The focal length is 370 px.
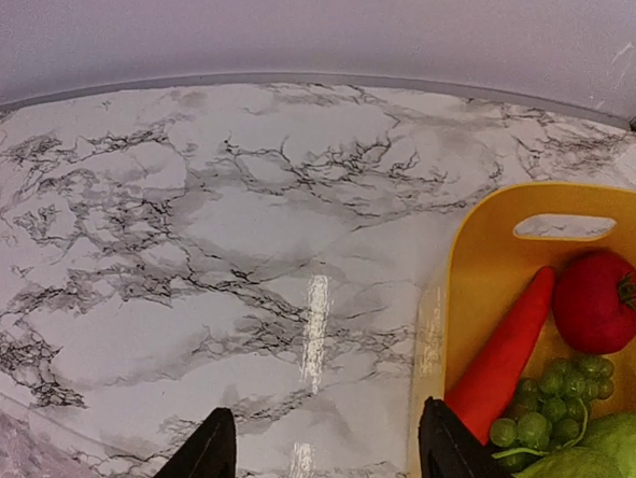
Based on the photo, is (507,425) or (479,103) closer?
(507,425)

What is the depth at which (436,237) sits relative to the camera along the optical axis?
28.5 cm

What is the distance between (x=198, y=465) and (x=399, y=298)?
0.223m

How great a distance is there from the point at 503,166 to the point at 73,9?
44.7 cm

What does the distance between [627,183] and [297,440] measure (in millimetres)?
401

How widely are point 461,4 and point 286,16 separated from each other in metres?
0.155

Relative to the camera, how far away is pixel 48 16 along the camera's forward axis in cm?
26.9

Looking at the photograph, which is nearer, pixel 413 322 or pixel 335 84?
pixel 413 322

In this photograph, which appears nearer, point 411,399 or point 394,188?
point 411,399

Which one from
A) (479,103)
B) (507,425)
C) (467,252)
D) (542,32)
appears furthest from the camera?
(479,103)

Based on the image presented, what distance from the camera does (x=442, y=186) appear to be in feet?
0.981

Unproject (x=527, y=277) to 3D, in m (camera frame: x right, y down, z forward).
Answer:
(0.166, 0.030, 0.261)

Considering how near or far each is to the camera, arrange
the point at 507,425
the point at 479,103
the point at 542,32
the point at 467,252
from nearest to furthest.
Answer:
the point at 507,425
the point at 467,252
the point at 542,32
the point at 479,103

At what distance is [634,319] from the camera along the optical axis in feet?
0.631

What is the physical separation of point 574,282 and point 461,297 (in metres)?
0.087

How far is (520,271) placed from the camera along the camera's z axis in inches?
10.19

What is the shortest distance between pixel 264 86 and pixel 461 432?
0.342 metres

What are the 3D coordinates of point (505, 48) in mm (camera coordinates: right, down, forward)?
(179, -181, 292)

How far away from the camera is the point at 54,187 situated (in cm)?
31.9

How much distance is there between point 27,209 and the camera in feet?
1.028

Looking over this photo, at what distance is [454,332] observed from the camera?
25.3cm

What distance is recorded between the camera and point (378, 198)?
29.7 cm

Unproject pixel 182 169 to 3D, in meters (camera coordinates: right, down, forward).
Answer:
(-0.122, -0.062, 0.315)
